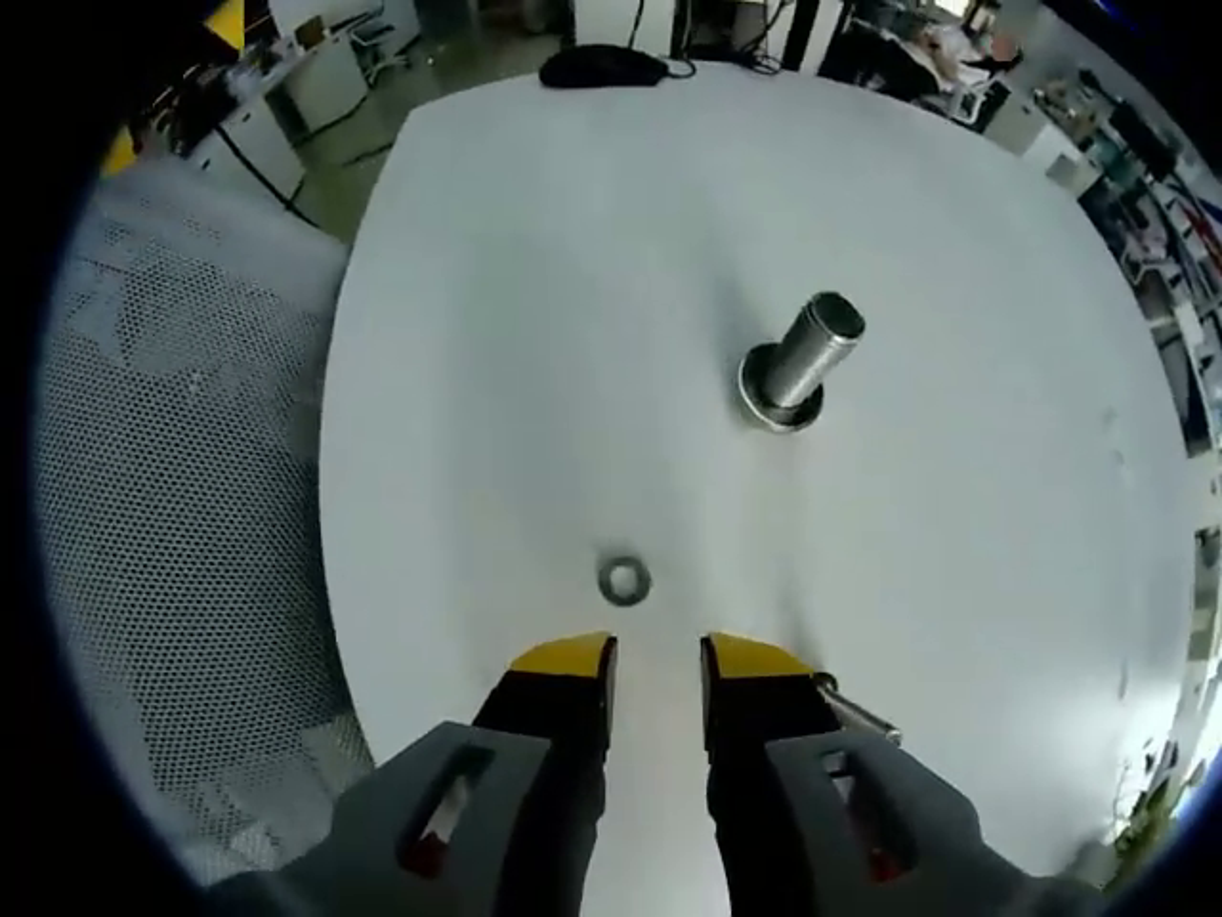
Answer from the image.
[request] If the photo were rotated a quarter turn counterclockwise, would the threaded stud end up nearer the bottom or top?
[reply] top
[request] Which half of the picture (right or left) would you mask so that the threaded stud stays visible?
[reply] left
